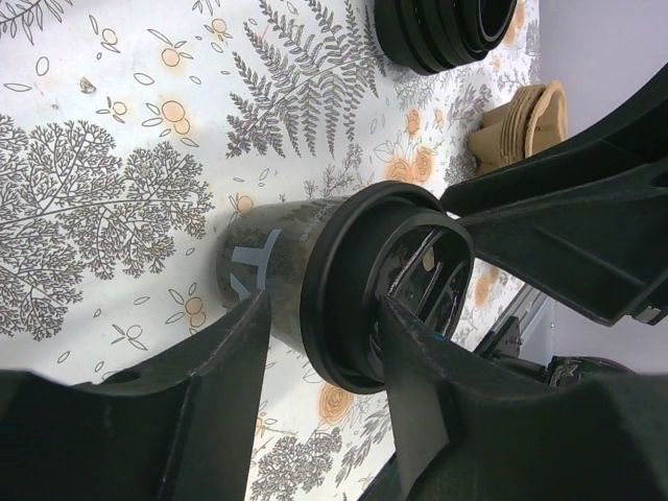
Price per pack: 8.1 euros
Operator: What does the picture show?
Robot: Black gripper fingers are around a clear cup-like container with a black rim, lying on its side on a plant-patterned surface.
Operator: Does the point at (350, 303) appear closer to the camera than the point at (266, 266) in this picture? Return a boolean.
Robot: True
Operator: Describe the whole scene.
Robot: A clear container with a thick black rim lies on its side on a white surface printed with ferns, leafy sprigs and orange flowers, with dark gripper fingers reaching in from the bottom. Near the top are a stack of black round items and a stack of brown cup-like items. A large black object comes in from the right, and a pale grey textured area is visible beyond the edge of the surface.
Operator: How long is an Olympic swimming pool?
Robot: An Olympic swimming pool is 50 metres long.
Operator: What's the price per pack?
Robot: The price per pack is 8.1 euros.
